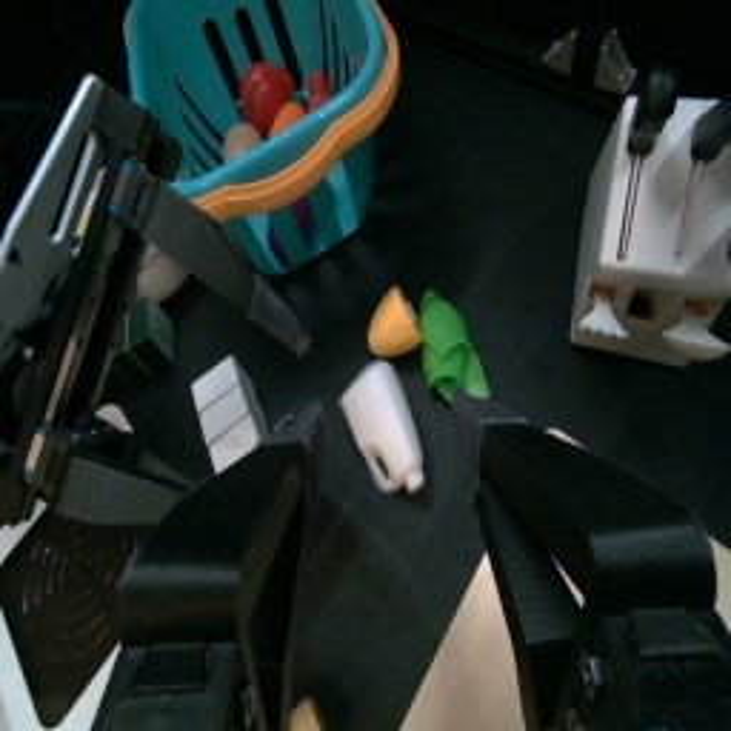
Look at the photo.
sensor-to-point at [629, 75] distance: 37.4 cm
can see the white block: 1
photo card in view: 0
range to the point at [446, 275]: 36.5 cm
